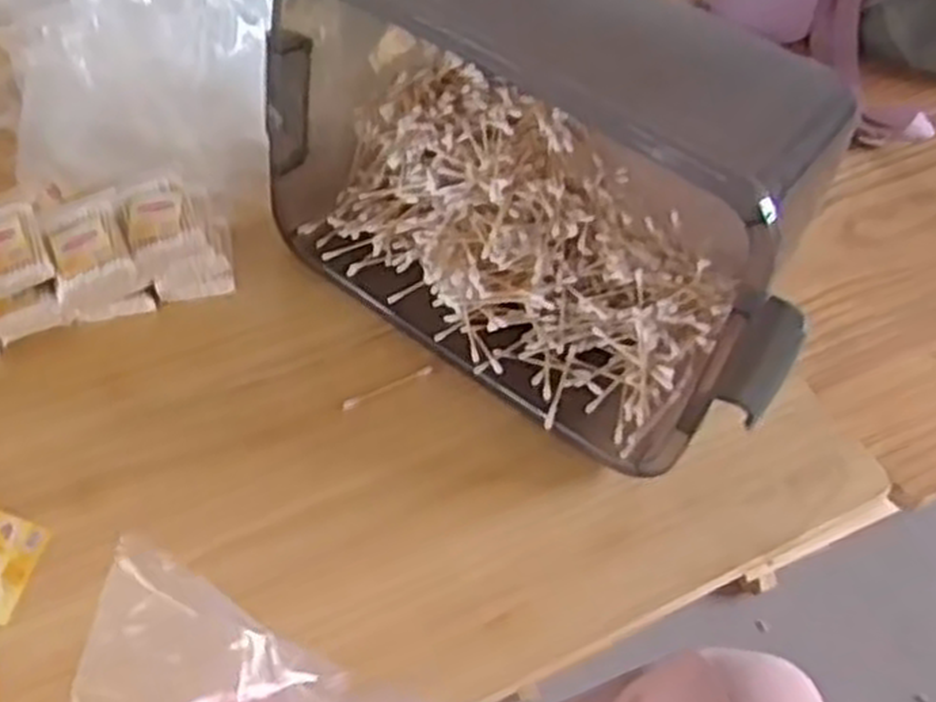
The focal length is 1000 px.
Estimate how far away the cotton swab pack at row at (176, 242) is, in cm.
76.8
